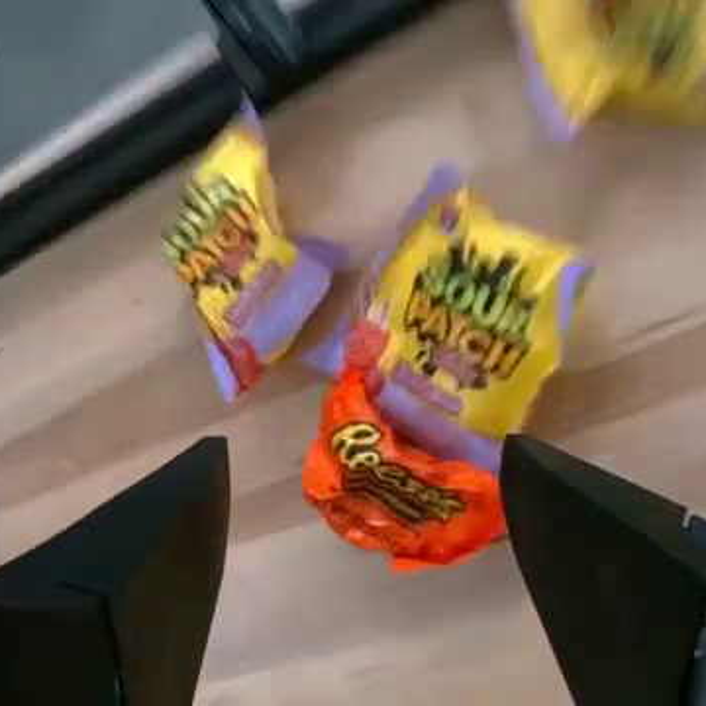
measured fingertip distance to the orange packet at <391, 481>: 0.079 m
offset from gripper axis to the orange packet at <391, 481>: 0.011 m to the right; 0.044 m down
